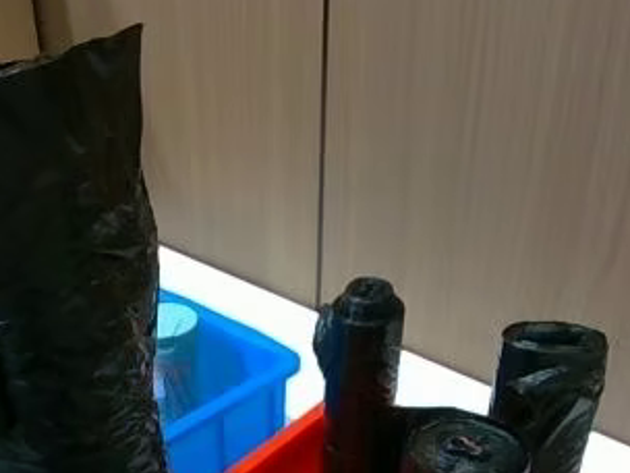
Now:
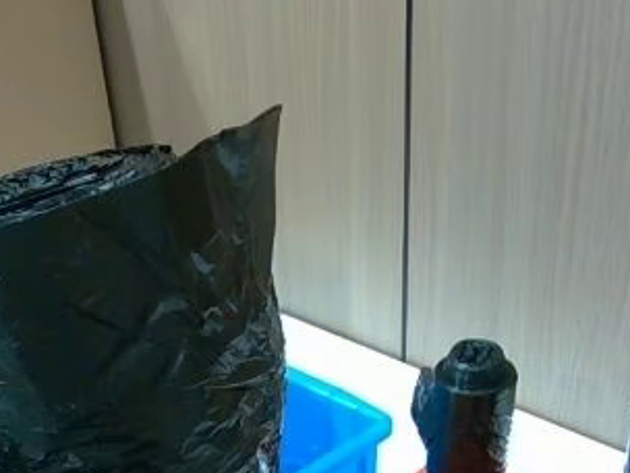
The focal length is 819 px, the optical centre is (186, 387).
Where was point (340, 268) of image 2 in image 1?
[261, 223]
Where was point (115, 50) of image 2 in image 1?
[48, 3]
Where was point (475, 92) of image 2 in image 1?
[386, 56]
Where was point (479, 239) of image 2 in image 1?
[388, 196]
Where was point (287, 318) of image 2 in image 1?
[210, 271]
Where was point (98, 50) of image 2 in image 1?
[31, 2]
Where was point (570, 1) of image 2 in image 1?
out of view
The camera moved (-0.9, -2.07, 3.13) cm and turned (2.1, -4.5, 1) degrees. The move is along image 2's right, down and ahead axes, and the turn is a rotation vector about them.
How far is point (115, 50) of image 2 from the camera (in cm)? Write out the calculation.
Match in image 1: (48, 3)
Lens distortion: small
Corrected for the turn = (48, 3) rotated by (-2.1, 4.5, -1) degrees = (109, 45)
Parallax in x = 109 − 115 = -6 px, too small to triangulate
Depth ≈ 84.0 cm
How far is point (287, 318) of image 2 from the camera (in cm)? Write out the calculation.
Match in image 1: (210, 271)
Lens distortion: small
Corrected for the turn = (210, 271) rotated by (-2.1, 4.5, -1) degrees = (273, 300)
Parallax in y = 300 − 318 = -18 px
Pixels from centre = 300 − 387 = -87 px
Depth = (focal length × move down − pixels from centre × move ahead) / parallax = (819 × (-2.07) − (-87) × 3.13) / (-18) = (-1695.33 − (-272.31)) / (-18) = -1423.02 / (-18) = 79.1 cm
